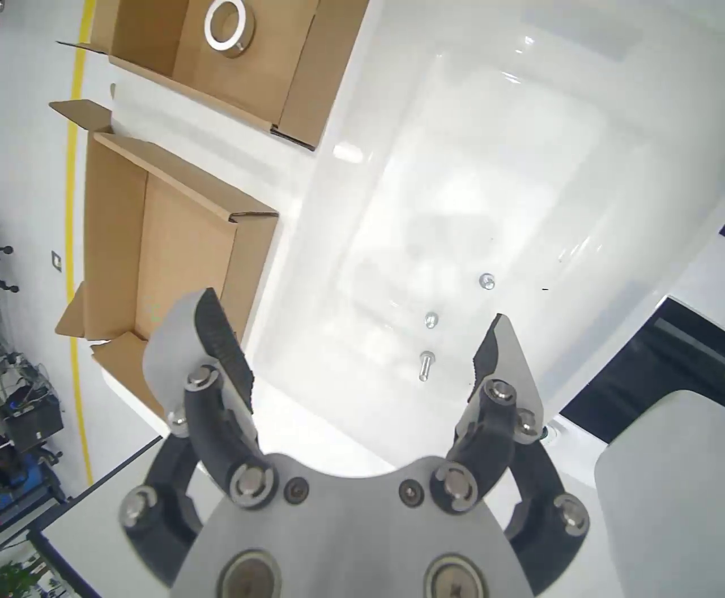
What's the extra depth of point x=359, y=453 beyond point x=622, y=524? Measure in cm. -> 13.3
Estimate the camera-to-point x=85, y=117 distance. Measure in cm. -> 29.9
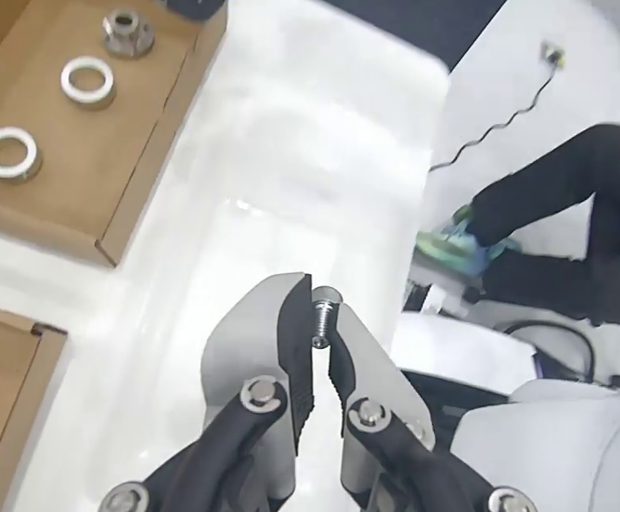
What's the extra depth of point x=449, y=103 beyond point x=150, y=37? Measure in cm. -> 105.5
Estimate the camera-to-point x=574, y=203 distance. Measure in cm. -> 102.2
